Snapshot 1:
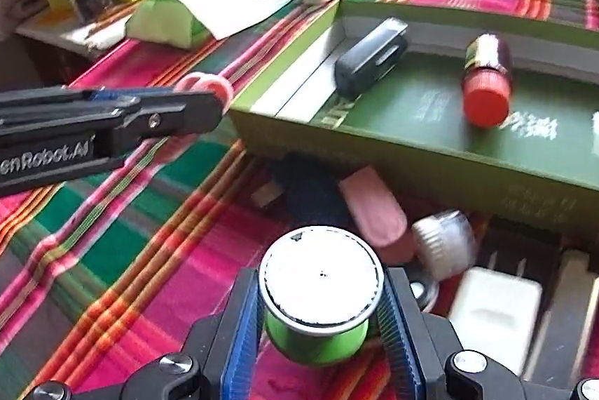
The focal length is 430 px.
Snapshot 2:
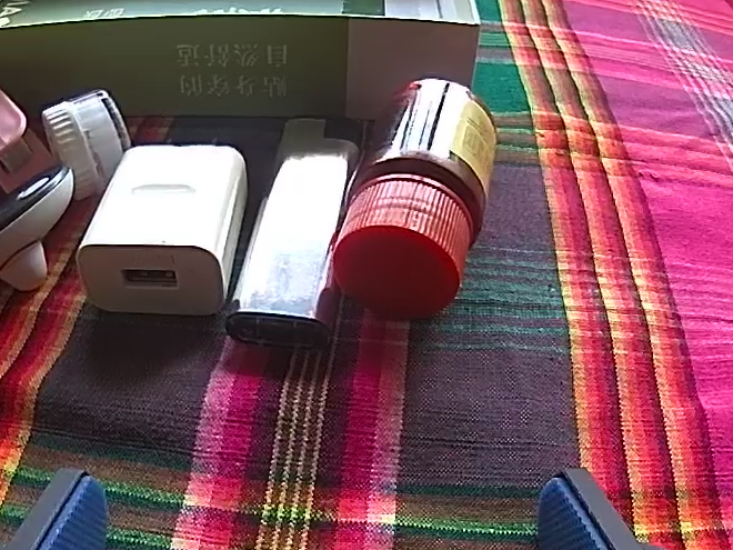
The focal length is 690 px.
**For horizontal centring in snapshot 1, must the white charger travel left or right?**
Left

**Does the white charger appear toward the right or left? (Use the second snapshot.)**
Left

